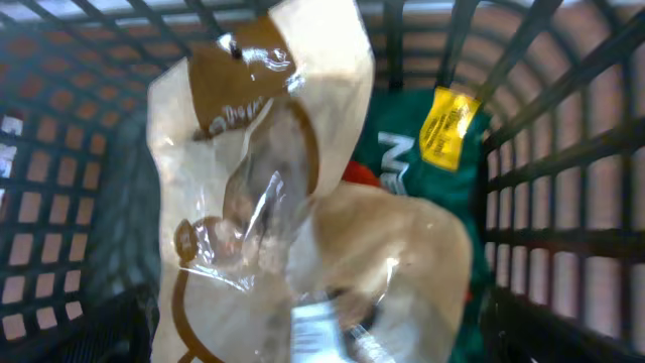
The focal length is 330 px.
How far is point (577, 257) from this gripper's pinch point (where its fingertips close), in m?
0.113

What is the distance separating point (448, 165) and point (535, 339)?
0.167 metres

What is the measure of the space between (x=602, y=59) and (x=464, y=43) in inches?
2.75

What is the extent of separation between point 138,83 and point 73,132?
0.082m

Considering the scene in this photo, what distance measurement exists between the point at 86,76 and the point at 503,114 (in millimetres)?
324

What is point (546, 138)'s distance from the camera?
0.522ft

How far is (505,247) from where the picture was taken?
0.662ft

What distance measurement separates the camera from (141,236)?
32.6 cm

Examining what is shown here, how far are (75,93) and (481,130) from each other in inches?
13.22

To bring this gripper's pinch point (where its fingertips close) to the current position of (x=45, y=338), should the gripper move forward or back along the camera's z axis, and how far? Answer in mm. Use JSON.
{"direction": "back", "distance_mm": 32}

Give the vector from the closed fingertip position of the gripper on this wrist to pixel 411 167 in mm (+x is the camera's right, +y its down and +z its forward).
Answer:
(62, -43, 125)

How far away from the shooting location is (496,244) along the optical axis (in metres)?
0.216

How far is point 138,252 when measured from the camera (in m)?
0.324

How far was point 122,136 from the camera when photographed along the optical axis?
339mm

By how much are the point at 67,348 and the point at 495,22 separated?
0.640ft

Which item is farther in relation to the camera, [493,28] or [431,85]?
[431,85]

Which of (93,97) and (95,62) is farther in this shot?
(93,97)

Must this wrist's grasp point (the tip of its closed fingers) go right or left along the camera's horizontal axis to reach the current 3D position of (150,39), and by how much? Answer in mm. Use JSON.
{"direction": "left", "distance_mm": 118}

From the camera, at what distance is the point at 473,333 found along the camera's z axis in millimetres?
214

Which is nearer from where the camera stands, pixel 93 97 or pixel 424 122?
pixel 424 122

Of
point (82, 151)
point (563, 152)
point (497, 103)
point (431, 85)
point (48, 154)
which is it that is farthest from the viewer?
point (82, 151)

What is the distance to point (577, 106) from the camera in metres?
0.134

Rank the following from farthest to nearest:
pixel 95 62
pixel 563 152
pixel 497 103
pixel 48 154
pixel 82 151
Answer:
1. pixel 82 151
2. pixel 48 154
3. pixel 95 62
4. pixel 497 103
5. pixel 563 152

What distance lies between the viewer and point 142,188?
1.095ft

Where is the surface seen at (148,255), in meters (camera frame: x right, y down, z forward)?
(-0.169, 0.075, 0.322)

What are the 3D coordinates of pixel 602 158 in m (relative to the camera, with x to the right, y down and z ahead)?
(0.105, -0.008, 0.120)

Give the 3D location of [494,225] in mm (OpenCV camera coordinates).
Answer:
(118, 30, 219)
